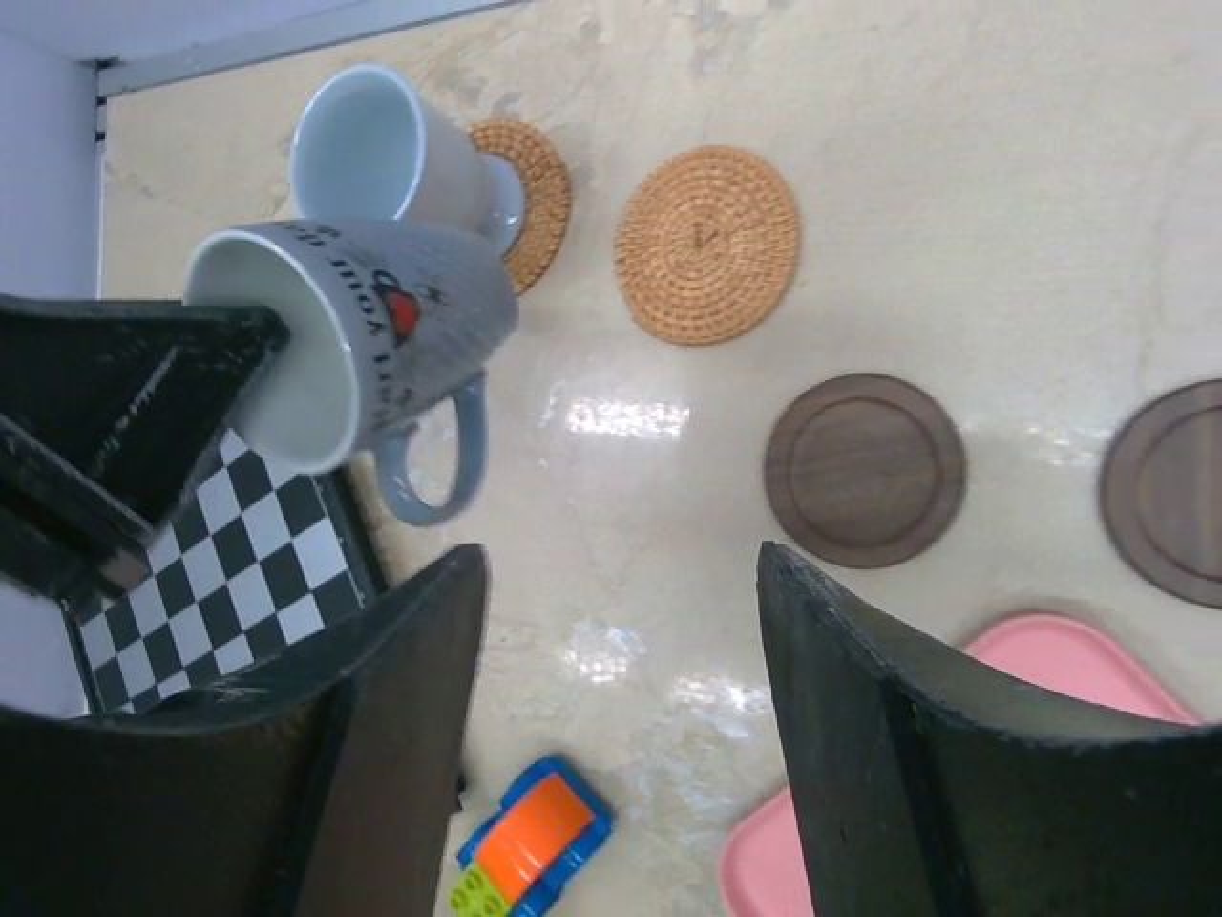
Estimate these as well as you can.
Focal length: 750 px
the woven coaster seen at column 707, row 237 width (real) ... 97 mm
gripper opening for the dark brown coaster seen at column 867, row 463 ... 88 mm
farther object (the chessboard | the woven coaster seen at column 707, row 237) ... the chessboard
